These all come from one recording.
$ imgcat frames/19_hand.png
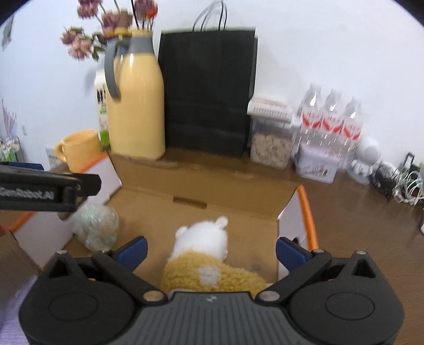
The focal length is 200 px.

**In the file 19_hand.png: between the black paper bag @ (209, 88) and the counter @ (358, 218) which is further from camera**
the black paper bag

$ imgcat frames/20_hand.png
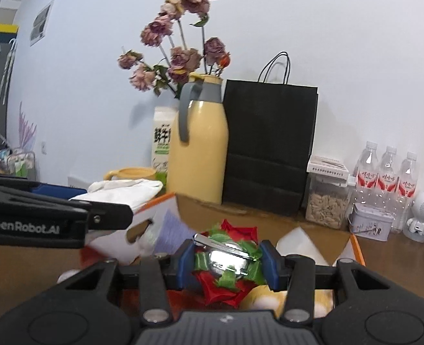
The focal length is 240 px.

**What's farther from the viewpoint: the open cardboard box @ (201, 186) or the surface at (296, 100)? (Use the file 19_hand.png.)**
the surface at (296, 100)

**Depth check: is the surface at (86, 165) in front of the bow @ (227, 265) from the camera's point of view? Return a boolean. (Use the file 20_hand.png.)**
false

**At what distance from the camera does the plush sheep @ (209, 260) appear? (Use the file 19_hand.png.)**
17.1 cm

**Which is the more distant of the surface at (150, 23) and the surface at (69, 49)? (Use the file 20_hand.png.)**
the surface at (69, 49)

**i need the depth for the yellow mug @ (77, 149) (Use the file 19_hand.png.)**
36.3 cm

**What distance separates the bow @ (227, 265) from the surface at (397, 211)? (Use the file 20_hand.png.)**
62.3 cm

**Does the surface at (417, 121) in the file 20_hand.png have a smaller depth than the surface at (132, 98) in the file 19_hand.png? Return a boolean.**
false

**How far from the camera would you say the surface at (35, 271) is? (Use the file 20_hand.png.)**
26.1 cm

